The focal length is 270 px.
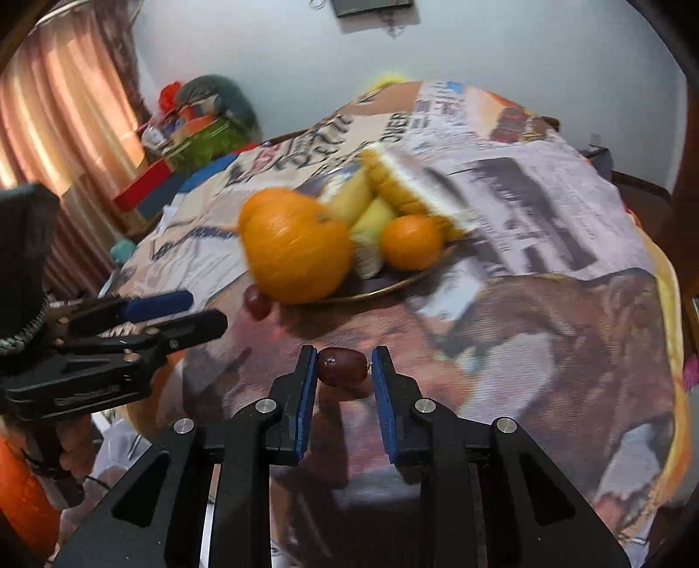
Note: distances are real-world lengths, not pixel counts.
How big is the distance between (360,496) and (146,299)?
180 mm

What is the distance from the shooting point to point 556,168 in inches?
8.99

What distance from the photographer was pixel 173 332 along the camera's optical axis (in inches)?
4.72

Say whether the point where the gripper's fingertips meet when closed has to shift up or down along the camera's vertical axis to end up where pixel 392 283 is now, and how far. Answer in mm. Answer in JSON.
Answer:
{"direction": "up", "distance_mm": 41}

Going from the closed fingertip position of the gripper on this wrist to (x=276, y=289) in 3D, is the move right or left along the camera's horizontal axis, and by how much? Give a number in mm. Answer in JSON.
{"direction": "left", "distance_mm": 36}

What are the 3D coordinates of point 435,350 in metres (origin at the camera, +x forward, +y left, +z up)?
(0.140, -0.052, -0.033)

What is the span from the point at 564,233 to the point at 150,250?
545 millimetres

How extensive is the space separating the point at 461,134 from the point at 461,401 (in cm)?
42.2

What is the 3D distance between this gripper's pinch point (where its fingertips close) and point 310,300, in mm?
43

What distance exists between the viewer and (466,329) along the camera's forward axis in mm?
143

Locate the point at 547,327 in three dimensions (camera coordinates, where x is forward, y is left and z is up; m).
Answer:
(0.130, -0.126, -0.023)

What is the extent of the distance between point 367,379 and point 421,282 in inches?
2.90

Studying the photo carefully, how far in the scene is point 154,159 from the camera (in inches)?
52.75

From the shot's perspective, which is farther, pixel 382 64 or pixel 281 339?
pixel 382 64

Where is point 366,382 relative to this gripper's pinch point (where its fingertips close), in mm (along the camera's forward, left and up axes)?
(7, -12, -12)

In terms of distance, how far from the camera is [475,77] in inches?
37.11

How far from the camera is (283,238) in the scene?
13.2 centimetres

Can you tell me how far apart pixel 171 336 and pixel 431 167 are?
285 millimetres

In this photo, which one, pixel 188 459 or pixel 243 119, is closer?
pixel 188 459

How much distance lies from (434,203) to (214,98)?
1734 millimetres

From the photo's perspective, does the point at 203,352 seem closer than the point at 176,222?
Yes

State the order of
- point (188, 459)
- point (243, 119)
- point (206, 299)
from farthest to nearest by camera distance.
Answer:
point (243, 119) > point (206, 299) > point (188, 459)

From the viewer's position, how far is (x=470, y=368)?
128mm

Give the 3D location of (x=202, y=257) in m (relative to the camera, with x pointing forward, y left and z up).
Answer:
(0.263, 0.150, 0.035)

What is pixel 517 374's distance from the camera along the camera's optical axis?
118mm

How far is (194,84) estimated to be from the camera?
1.133 meters

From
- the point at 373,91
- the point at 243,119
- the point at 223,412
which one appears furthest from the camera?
the point at 243,119
